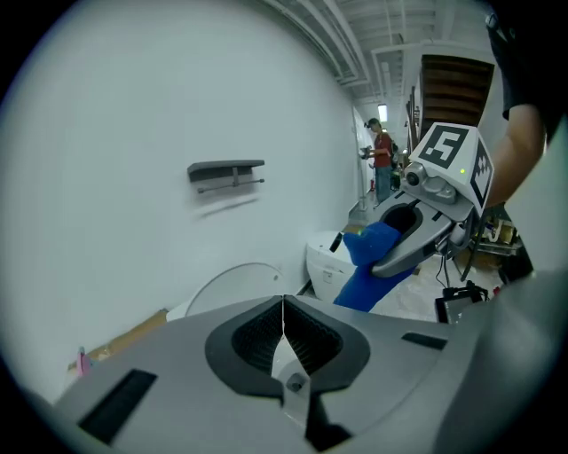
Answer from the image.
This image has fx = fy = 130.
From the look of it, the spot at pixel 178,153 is 35.6 centimeters from the camera.
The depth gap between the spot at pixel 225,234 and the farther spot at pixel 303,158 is 37.0 centimeters.
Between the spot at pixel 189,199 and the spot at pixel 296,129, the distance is 84.1 centimeters.
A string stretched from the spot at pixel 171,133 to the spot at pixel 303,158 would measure 82.6 centimeters.
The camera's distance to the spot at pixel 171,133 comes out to 31.7 centimeters.
